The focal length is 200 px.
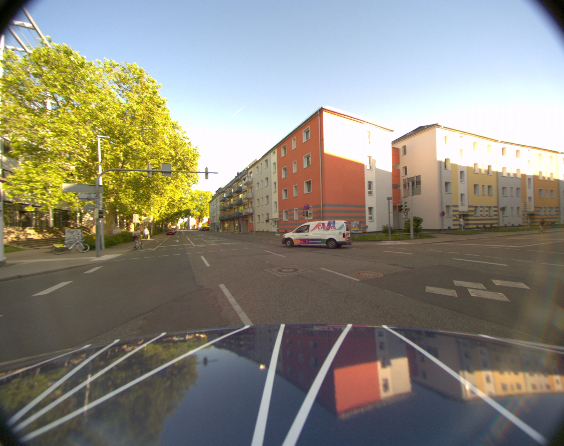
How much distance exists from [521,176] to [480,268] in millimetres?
36530

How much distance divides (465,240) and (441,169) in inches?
364

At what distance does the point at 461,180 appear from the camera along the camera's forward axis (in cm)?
2433

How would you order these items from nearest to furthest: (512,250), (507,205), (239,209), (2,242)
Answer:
(2,242)
(512,250)
(507,205)
(239,209)

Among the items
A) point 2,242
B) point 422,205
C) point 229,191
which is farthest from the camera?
point 229,191

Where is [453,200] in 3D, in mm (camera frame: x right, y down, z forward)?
(20033, -2838, 23246)

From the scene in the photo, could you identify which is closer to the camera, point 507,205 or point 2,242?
point 2,242

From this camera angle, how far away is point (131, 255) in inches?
522

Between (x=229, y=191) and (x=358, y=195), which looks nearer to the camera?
(x=358, y=195)

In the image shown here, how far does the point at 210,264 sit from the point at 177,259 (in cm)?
310

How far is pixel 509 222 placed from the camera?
28.0 meters

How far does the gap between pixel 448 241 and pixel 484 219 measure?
50.1 feet

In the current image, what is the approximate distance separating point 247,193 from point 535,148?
4543 centimetres

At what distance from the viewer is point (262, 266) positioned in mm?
8069

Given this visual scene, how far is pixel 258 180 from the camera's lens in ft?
110

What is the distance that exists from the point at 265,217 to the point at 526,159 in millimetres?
40138

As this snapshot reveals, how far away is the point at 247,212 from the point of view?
3560 centimetres

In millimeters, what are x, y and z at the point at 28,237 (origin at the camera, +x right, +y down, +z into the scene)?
(-23054, 1095, 17925)

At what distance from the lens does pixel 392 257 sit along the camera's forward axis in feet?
31.0

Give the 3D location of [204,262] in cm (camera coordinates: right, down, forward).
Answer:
(-370, 175, 931)

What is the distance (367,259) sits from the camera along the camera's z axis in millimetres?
9012

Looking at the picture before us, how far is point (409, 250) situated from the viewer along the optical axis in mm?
11732

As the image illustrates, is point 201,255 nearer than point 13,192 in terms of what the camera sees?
Yes
